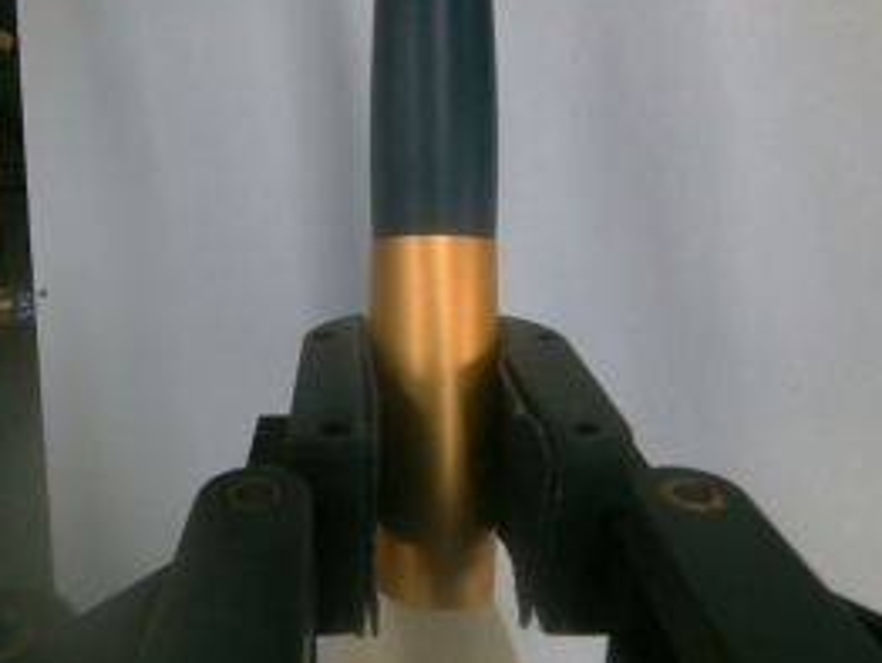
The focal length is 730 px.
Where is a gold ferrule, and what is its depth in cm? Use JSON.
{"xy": [435, 270], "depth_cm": 7.7}
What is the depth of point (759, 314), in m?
0.171
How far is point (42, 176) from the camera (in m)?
0.191
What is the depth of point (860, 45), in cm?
17.6
